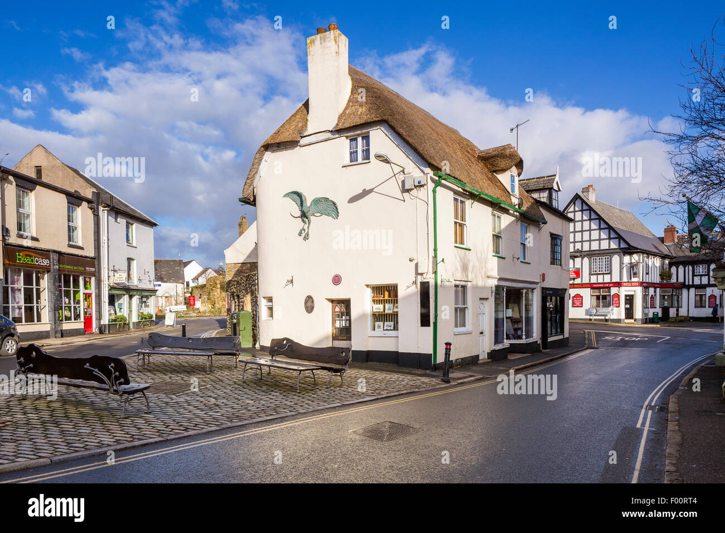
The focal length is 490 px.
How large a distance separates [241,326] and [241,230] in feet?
53.7

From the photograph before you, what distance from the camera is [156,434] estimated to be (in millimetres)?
7559

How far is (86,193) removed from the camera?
3123 centimetres

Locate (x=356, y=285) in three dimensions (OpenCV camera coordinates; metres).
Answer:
(-0.22, 0.65, 16.50)

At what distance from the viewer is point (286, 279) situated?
18.1 m

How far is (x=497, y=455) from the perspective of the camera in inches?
265

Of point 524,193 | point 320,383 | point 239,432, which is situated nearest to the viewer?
point 239,432

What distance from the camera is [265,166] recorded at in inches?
752

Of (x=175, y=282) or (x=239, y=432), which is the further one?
(x=175, y=282)

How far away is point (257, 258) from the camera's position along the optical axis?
2106 centimetres

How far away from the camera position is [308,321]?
1745 centimetres

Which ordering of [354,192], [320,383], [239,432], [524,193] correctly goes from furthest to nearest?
1. [524,193]
2. [354,192]
3. [320,383]
4. [239,432]

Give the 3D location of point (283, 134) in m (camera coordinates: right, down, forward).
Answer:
(-2.97, -4.98, 18.44)

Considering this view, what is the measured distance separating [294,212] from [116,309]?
70.8 ft

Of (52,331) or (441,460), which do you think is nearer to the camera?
(441,460)

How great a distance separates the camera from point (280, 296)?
18.2 meters

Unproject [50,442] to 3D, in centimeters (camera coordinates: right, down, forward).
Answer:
(-446, 251, 701)

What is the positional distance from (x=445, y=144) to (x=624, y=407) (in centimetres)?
1179

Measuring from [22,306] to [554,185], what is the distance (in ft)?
90.7

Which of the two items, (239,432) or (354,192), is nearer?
(239,432)

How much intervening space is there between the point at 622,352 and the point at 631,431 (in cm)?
1605

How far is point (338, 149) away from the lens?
17.1 m

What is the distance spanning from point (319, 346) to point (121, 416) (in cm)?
907
